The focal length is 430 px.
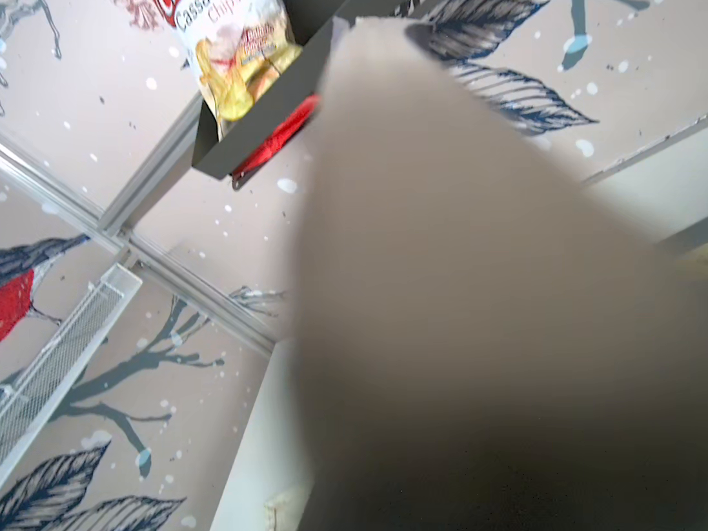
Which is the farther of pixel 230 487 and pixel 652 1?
pixel 230 487

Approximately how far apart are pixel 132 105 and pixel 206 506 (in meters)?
0.671

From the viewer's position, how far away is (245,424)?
0.944 m

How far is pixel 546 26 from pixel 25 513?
36.95 inches

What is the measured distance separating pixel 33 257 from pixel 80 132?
222 millimetres

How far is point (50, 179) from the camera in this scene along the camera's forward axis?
801mm

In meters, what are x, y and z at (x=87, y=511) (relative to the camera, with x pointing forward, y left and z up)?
(0.720, 0.414, -0.353)

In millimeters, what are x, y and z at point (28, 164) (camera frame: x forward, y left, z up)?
(783, 589, 173)

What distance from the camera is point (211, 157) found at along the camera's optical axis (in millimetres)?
497

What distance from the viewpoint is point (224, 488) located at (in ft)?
2.862

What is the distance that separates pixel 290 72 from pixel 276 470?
0.576m

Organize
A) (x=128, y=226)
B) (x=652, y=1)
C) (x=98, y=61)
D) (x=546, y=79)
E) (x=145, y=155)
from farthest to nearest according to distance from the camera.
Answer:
(x=128, y=226) > (x=145, y=155) > (x=98, y=61) > (x=546, y=79) > (x=652, y=1)

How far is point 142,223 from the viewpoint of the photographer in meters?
0.861

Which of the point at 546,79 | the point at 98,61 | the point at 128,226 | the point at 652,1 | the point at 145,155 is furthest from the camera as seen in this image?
the point at 128,226

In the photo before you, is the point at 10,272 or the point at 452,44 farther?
the point at 10,272

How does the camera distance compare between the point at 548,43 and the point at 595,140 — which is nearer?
the point at 548,43

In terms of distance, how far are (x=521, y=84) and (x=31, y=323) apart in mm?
835

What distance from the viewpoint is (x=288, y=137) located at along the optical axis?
47.2 centimetres

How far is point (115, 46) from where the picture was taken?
0.613m

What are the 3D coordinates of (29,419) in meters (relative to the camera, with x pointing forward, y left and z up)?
(0.652, 0.464, -0.202)

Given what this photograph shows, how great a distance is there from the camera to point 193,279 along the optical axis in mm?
939

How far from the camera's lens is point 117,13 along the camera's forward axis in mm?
579

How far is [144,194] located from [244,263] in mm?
229
